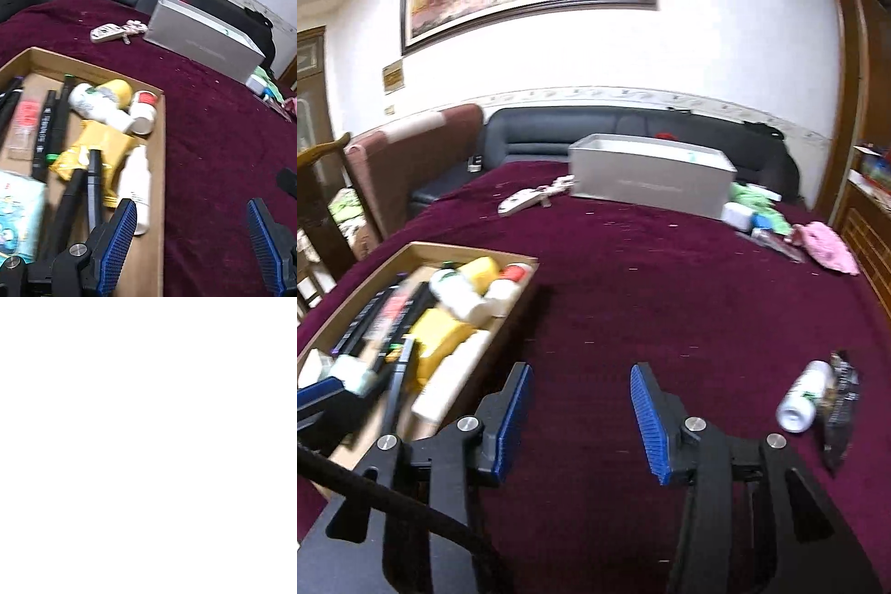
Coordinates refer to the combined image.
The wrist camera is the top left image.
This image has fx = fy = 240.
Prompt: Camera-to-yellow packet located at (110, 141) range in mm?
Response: 222 millimeters

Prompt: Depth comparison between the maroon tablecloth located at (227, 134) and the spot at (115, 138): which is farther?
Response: the maroon tablecloth located at (227, 134)

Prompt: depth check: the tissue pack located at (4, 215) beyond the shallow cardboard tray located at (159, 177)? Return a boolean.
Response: false

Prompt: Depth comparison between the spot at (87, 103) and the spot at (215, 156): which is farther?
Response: the spot at (215, 156)

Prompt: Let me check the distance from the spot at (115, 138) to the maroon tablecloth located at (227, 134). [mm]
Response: 225 millimeters

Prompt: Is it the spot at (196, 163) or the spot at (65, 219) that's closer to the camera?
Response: the spot at (65, 219)

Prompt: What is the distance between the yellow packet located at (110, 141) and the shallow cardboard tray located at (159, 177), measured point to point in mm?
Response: 57 millimeters

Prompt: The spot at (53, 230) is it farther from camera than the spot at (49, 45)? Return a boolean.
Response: false

